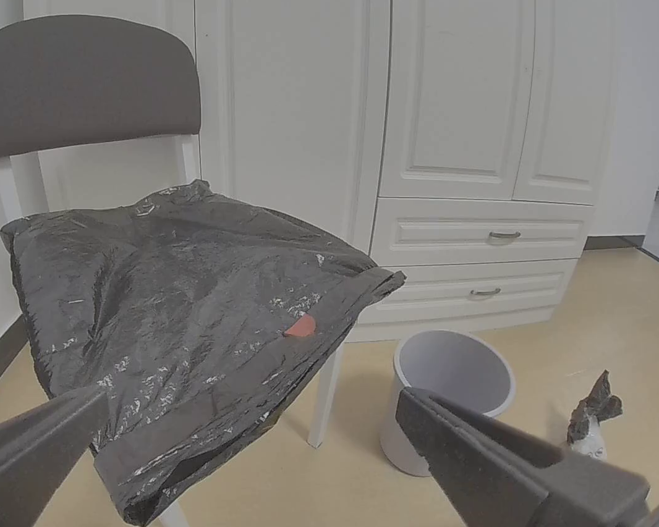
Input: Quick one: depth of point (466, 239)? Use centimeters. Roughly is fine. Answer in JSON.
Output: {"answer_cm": 85}
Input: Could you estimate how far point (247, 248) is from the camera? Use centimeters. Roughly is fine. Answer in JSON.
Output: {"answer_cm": 39}
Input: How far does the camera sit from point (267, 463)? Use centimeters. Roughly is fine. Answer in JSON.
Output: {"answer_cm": 59}
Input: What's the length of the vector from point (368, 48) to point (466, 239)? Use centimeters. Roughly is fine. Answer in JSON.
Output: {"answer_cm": 53}
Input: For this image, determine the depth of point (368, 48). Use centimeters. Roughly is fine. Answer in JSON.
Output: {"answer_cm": 58}
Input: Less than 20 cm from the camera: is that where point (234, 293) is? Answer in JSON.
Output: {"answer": false}
